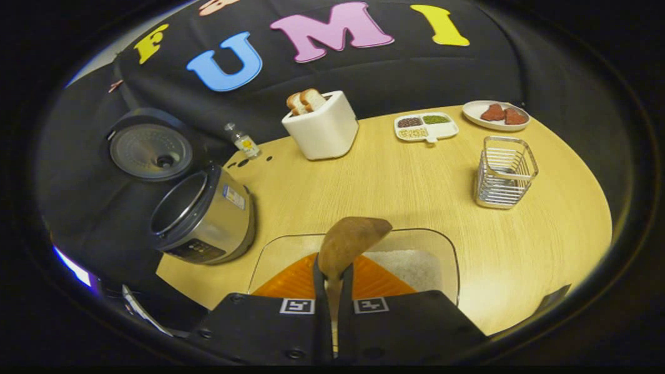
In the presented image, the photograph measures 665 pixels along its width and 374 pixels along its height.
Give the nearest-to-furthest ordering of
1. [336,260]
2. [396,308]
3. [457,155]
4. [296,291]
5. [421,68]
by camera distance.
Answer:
[396,308], [296,291], [336,260], [457,155], [421,68]

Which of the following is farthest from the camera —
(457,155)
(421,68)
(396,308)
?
(421,68)

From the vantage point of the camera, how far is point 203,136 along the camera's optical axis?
0.75 meters

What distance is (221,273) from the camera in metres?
0.31

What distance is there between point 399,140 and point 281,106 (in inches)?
20.31

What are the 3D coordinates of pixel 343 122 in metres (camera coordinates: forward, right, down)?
(0.436, 0.026, -0.179)

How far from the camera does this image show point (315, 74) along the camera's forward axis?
0.56m

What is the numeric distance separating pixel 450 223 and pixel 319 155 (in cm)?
35.2

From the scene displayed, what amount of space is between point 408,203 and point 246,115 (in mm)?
780

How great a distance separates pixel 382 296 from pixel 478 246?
21.1 centimetres

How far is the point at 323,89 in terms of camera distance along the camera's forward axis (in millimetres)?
616

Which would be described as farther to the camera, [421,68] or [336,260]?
[421,68]

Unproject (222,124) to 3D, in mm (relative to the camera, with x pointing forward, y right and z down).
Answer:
(762, -541, -353)

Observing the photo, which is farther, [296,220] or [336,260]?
[296,220]

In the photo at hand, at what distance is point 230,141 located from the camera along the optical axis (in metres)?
0.85

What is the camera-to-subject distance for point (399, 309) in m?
0.06

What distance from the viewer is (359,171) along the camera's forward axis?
0.41m

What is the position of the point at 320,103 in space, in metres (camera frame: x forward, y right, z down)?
(0.409, -0.029, -0.224)

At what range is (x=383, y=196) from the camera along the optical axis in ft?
1.08

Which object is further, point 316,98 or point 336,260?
point 316,98

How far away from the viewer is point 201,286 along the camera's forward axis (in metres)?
0.30

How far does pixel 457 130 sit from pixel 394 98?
12.85 inches

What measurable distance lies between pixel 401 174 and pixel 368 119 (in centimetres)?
33.1
